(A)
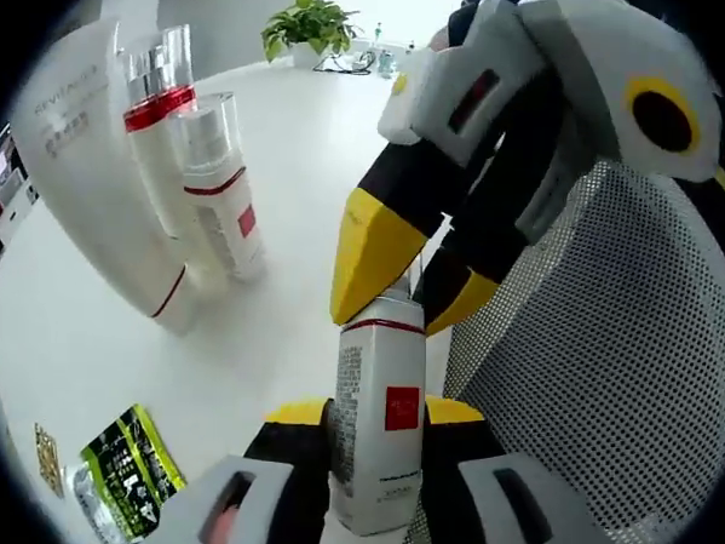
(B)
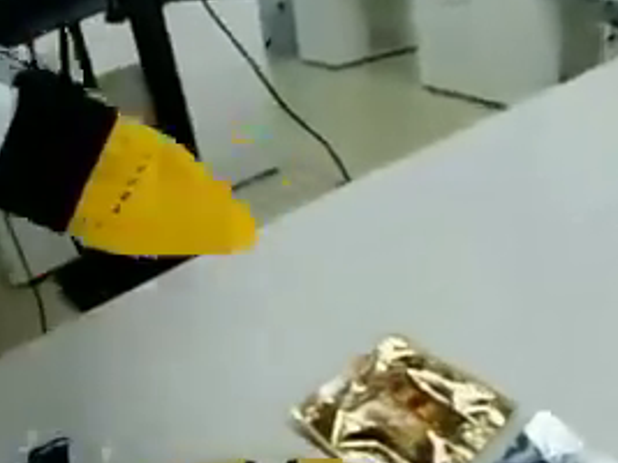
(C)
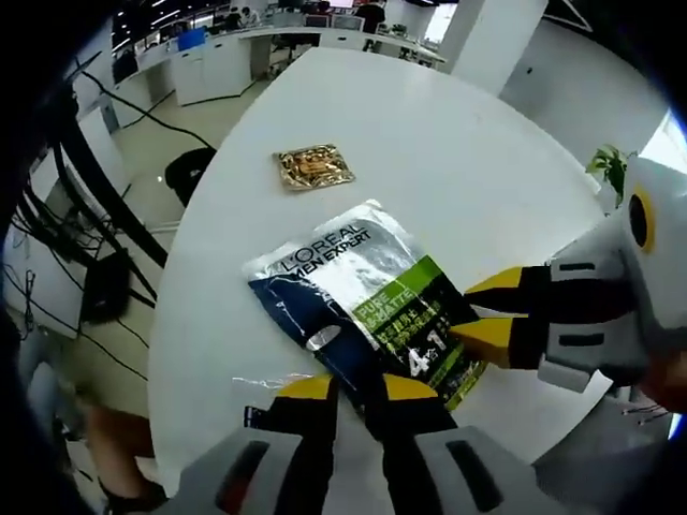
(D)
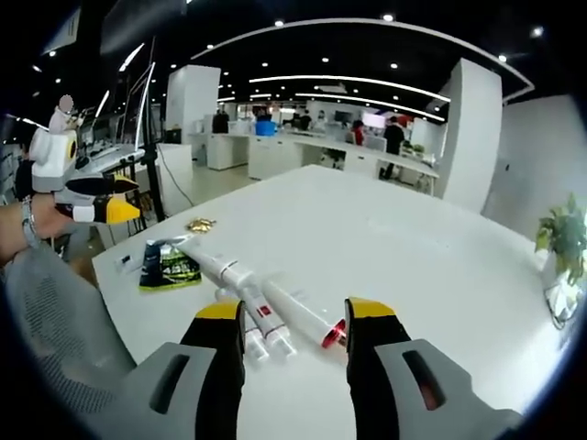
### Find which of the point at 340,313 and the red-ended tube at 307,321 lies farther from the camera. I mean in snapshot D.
point at 340,313

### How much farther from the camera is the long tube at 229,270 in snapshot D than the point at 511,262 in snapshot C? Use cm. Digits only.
9.3

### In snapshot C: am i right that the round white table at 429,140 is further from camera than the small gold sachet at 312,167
Yes.

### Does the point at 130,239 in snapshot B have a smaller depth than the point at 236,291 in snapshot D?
Yes.

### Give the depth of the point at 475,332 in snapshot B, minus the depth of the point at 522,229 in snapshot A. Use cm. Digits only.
12.3

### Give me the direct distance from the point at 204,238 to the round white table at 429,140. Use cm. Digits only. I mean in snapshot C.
29.0

